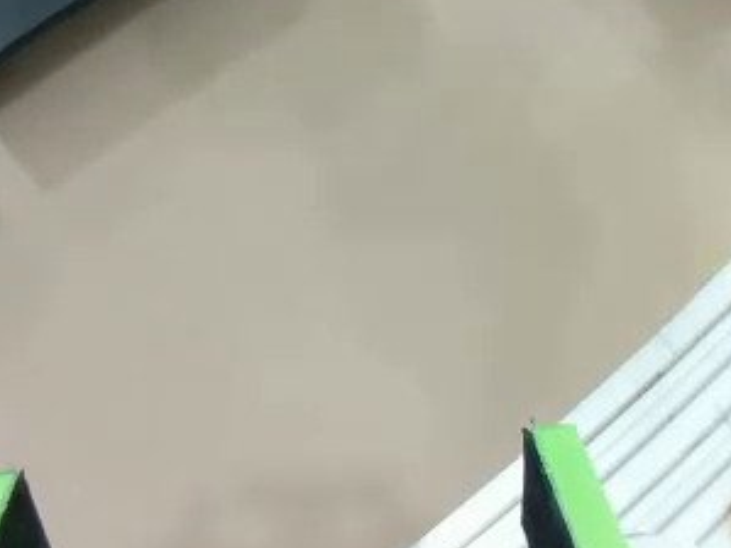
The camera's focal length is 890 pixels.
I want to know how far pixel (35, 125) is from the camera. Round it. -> about 53 cm
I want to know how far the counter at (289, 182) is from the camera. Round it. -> about 54 cm
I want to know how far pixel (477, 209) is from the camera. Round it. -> about 54 cm
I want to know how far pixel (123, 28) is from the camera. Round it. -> about 55 cm
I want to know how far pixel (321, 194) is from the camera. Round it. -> about 53 cm
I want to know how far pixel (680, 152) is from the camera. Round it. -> about 56 cm
